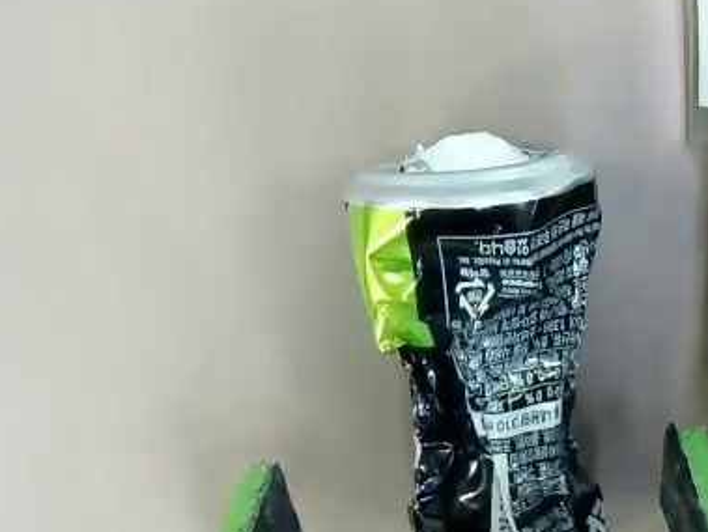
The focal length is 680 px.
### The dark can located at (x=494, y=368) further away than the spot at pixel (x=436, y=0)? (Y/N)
N.

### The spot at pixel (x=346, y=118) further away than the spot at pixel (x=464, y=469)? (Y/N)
Y.

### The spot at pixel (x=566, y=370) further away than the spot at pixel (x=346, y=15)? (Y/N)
N.

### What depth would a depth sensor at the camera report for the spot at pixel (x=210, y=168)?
183 mm.

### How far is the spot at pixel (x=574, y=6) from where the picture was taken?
160 mm.

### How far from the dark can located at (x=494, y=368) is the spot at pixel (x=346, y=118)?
77 mm.

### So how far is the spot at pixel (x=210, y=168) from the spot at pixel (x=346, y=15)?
55 mm.

